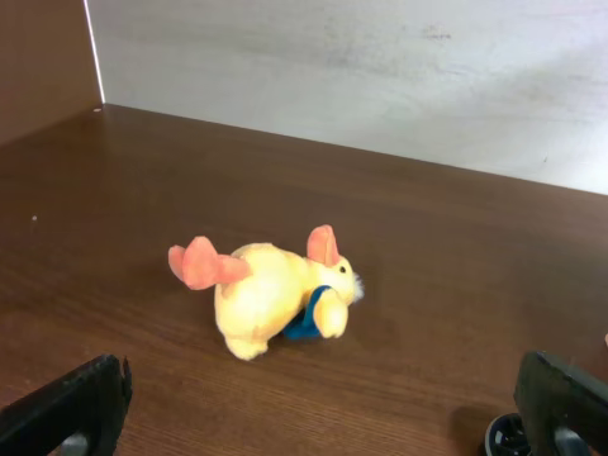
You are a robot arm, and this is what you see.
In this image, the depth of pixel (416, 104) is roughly 57.2 cm.
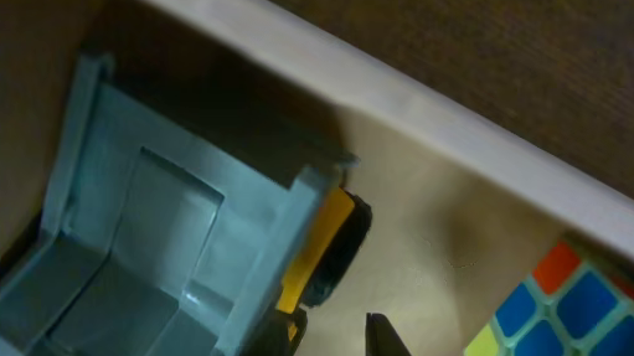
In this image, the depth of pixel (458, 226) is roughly 13.4 cm.
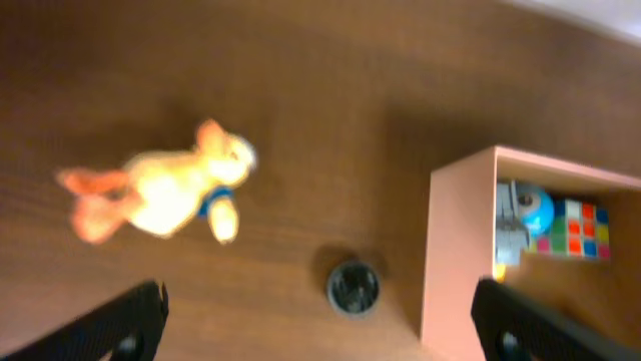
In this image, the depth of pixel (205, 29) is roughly 35.5 cm.
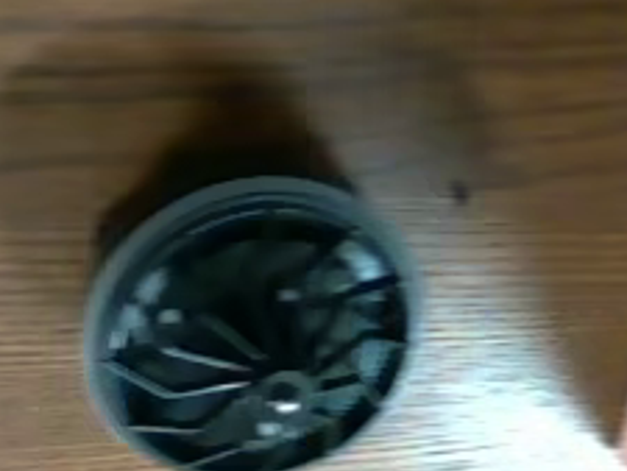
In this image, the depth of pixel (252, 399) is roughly 14.1 cm.
